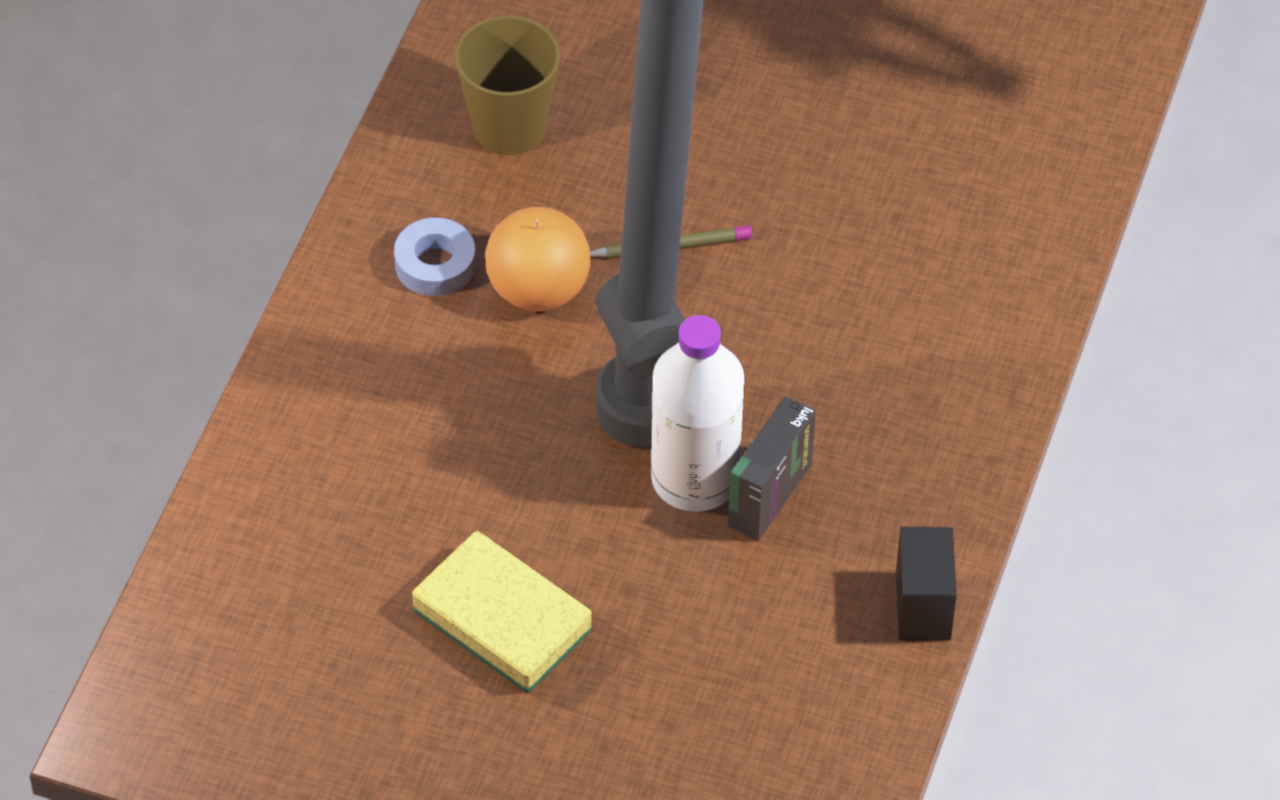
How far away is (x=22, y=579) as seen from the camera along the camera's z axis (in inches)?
166.12

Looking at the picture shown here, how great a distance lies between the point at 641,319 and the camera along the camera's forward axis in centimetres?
308.8

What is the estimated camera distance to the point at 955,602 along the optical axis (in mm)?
3051

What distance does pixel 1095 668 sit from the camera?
13.669 ft

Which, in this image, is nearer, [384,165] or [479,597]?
[479,597]

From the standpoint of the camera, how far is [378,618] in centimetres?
310.0

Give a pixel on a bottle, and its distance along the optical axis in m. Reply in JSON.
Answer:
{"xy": [696, 418], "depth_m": 3.063}

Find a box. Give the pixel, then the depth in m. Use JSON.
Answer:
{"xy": [925, 583], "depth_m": 3.049}

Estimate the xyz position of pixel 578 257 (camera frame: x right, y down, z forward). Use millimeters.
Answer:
(-48, -110, 3230)

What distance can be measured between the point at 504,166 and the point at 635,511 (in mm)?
353

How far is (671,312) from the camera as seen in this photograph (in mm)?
3098

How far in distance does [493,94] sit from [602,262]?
158mm

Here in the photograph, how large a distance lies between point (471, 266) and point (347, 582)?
0.303 meters

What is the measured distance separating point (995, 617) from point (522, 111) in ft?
3.590

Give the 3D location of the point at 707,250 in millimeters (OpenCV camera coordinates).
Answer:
(53, -118, 3308)

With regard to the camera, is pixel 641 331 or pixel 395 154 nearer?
pixel 641 331

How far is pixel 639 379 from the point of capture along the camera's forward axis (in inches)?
123.88

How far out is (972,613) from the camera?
310.7 cm

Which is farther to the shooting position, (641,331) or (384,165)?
(384,165)
